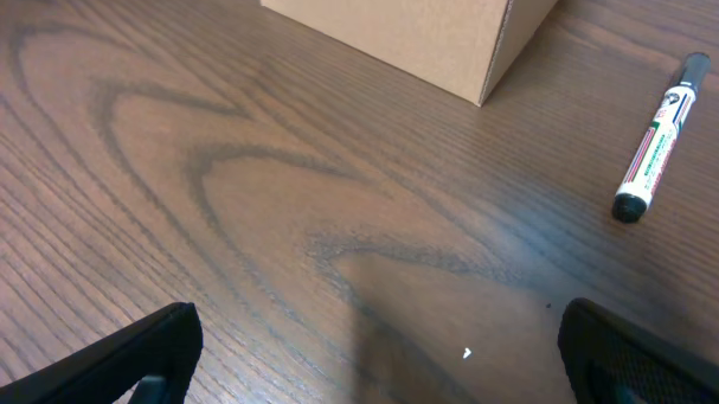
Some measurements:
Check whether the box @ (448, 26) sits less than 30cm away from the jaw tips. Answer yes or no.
yes
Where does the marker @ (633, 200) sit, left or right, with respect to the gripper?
right
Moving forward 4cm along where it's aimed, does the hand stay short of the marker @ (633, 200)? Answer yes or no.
yes
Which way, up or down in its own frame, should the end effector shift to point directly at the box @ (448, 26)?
up
